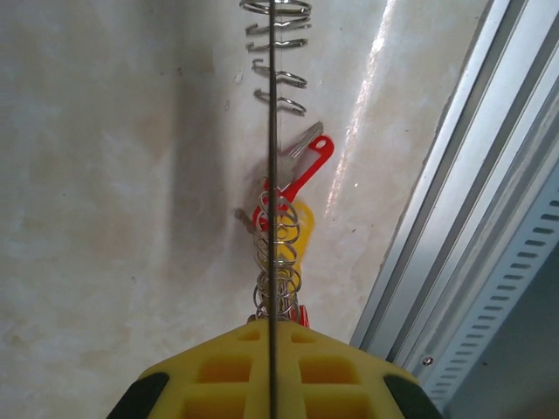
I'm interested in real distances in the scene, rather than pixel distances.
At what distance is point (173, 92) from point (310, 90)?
2.93 inches

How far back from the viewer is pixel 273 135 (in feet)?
0.651

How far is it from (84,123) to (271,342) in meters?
0.170

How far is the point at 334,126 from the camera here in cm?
20.0

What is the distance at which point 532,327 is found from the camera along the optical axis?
292 mm

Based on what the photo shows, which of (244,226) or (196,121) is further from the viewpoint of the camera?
(244,226)

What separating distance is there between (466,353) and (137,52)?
353 mm

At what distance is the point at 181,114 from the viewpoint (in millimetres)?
189

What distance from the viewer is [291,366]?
0.067 m

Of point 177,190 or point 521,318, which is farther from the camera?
point 521,318

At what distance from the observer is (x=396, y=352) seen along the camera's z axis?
11.95 inches

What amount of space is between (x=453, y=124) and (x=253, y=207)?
132mm

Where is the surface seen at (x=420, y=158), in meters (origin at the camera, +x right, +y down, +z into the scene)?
(0.092, -0.034, 0.215)

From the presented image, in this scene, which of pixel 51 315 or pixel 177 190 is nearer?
pixel 177 190

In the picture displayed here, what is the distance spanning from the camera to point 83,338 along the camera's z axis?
10.31 inches

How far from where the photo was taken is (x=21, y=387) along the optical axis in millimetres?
281

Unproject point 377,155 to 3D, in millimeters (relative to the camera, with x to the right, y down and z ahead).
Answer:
(64, -35, 211)

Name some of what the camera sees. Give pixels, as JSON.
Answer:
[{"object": "keyring", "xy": [322, 154]}]
